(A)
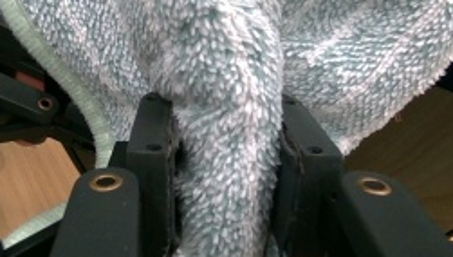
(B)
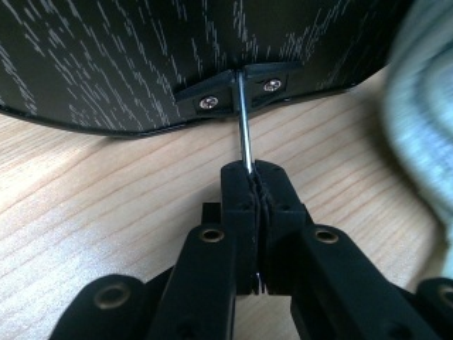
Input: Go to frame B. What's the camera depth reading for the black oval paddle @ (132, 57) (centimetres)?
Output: ~7.5 centimeters
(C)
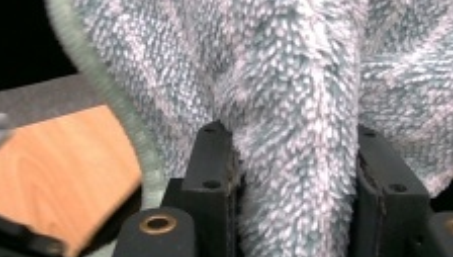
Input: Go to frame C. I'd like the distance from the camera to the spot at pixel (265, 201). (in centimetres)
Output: ~8.1 centimeters
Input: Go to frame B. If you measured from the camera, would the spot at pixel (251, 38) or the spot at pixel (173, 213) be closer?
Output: the spot at pixel (251, 38)
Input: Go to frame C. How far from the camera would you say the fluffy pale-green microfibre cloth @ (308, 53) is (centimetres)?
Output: ~7.7 centimeters
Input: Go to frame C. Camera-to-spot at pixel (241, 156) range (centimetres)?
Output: ~8.5 centimeters
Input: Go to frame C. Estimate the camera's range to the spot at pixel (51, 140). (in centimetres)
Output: ~43.9 centimeters
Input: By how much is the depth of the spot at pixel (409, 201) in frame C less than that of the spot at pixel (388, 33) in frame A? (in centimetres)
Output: 2.3 centimeters
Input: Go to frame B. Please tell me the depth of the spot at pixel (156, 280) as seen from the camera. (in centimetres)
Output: ~6.7 centimeters
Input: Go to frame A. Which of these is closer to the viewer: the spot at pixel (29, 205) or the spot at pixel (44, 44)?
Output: the spot at pixel (44, 44)
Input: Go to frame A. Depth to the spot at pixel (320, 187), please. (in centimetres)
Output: ~7.7 centimeters
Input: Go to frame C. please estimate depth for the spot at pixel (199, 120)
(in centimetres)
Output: ~9.3 centimeters
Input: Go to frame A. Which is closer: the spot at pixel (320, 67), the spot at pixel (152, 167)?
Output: the spot at pixel (152, 167)
